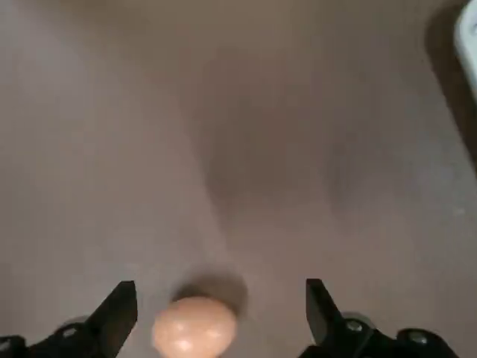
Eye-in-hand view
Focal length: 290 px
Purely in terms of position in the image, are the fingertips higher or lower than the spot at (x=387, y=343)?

Higher

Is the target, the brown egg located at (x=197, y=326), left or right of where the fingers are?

Left

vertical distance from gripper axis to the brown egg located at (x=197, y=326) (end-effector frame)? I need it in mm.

46 millimeters down

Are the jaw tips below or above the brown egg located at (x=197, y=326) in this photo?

Above

